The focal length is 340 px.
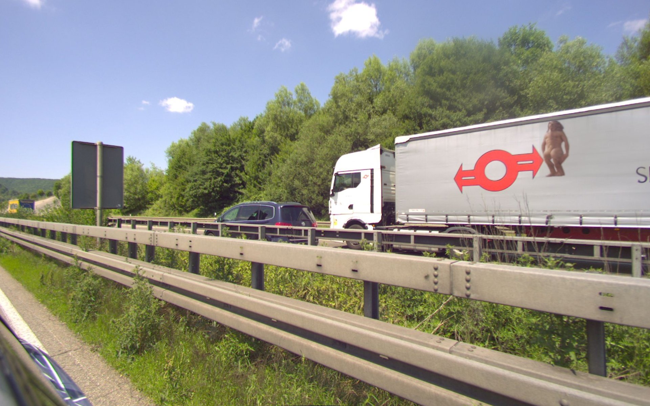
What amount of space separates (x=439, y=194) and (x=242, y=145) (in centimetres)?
3480

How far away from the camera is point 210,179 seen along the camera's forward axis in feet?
139

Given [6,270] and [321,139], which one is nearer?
[6,270]

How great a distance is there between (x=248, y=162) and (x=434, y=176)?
104 ft

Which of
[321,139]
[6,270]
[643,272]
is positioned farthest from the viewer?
[321,139]

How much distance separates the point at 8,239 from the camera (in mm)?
12365

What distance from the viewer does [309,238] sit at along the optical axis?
5.59 meters

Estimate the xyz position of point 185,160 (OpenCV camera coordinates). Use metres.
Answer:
(-22.89, -6.86, 57.23)

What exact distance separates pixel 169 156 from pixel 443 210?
64260 millimetres

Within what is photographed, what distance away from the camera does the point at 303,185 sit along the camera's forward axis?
31.0 m

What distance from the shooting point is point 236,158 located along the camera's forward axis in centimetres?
4223

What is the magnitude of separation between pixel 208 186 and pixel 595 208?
129ft

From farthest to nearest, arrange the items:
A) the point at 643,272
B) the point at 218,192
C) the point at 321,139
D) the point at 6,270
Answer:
the point at 218,192, the point at 321,139, the point at 6,270, the point at 643,272

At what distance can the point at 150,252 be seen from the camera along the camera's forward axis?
23.6 feet

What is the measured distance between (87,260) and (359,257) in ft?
23.5

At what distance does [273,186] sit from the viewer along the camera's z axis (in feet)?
123

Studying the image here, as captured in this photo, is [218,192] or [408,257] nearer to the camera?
[408,257]

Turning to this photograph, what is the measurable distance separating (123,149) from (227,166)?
30.9 metres

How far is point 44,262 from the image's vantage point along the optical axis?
837cm

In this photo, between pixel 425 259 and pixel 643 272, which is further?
pixel 425 259

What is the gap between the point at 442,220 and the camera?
13.0 meters

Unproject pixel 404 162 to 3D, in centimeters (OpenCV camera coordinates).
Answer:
(290, -129, 1154)

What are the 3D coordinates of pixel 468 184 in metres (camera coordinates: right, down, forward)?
(4.40, -0.51, 10.05)
